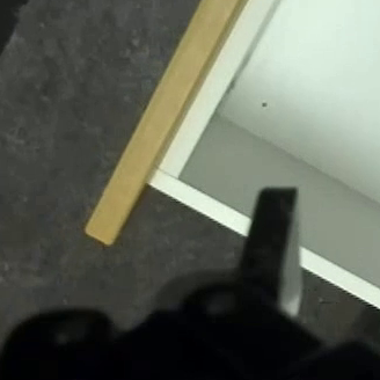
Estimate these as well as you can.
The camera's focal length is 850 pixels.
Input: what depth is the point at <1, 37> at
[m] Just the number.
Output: 1.407
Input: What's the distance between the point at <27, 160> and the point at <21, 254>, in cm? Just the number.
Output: 21.3
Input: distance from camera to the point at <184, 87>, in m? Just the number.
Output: 0.499
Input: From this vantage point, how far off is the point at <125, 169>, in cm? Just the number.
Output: 54.2
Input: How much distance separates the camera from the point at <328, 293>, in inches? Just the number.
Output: 59.6
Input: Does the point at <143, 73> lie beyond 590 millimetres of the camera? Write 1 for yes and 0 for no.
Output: 1
